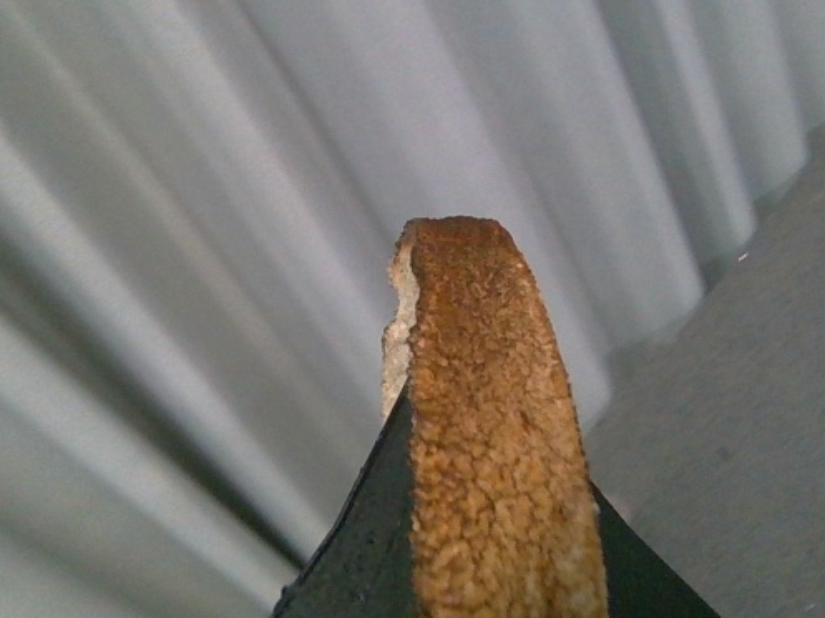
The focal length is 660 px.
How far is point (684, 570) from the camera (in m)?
0.462
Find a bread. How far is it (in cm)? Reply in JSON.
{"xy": [503, 535], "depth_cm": 6.4}
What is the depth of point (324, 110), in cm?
47.4
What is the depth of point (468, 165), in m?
0.474
